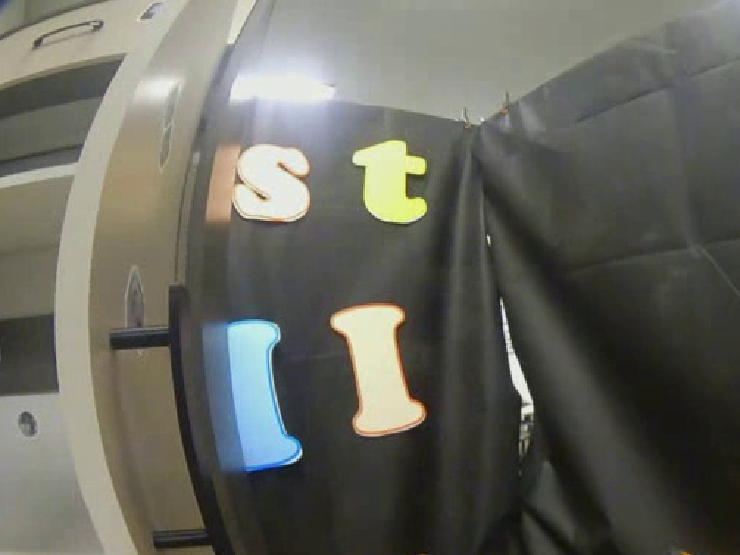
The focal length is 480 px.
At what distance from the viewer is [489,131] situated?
1.275 meters

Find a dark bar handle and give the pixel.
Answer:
(186, 426)

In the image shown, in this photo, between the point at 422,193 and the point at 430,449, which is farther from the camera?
the point at 422,193

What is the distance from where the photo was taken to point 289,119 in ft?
3.624

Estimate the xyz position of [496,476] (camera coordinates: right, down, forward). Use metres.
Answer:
(0.266, 0.509, 0.938)

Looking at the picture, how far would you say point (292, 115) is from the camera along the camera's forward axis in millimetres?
1113

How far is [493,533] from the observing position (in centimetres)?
88.1

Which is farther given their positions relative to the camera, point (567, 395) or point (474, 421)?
point (474, 421)

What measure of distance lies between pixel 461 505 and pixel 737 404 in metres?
0.656

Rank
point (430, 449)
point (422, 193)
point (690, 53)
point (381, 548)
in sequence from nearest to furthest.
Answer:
point (690, 53)
point (381, 548)
point (430, 449)
point (422, 193)

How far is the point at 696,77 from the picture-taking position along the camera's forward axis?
0.633 meters

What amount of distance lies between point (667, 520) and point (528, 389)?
47.0 cm

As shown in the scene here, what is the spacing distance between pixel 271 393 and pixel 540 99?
3.221 ft

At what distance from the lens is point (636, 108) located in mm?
762

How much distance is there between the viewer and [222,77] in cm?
42.1

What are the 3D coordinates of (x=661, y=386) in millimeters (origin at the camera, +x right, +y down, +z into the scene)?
(458, 191, 615)

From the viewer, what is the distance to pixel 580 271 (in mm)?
824

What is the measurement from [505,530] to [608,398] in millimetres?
465
